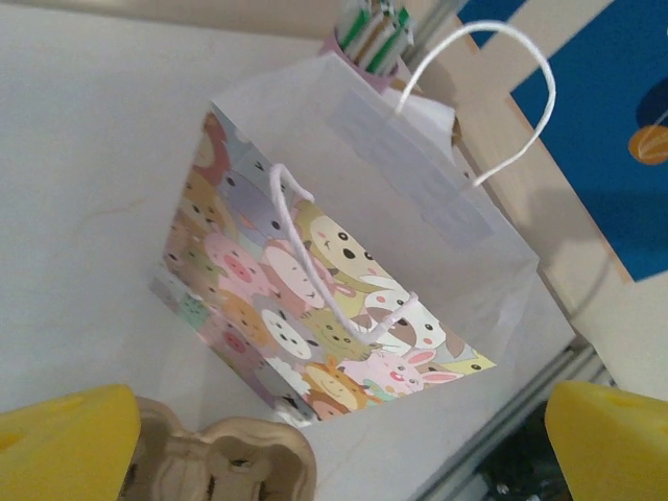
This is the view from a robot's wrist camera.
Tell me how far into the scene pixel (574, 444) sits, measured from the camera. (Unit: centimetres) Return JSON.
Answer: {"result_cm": 8.3}
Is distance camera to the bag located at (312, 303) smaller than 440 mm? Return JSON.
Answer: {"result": true}
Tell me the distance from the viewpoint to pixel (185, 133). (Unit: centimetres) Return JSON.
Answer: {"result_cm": 52.2}
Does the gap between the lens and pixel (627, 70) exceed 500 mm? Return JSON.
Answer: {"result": true}
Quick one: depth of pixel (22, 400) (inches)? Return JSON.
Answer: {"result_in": 12.8}
